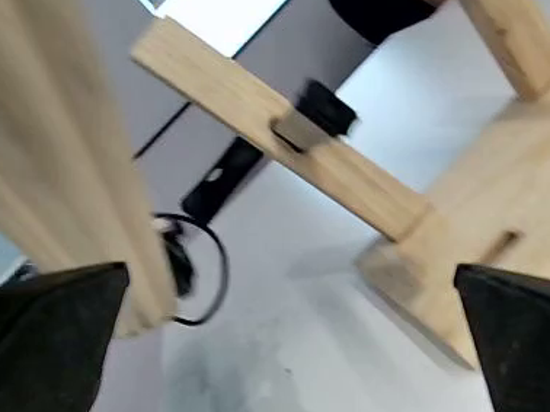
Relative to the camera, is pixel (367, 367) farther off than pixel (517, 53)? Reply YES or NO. NO
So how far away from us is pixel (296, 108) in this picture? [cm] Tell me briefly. 26.8 cm.
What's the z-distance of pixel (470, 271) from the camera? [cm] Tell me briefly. Depth: 9.4 cm.
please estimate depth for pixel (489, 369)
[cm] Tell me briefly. Approximately 8.4 cm.
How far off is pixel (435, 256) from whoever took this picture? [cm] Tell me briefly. Approximately 27.4 cm.
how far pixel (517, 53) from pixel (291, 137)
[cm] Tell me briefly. About 17.8 cm, straight-line.
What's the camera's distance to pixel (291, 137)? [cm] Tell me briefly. 26.9 cm from the camera.
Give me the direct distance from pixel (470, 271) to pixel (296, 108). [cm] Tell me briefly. About 19.0 cm apart.
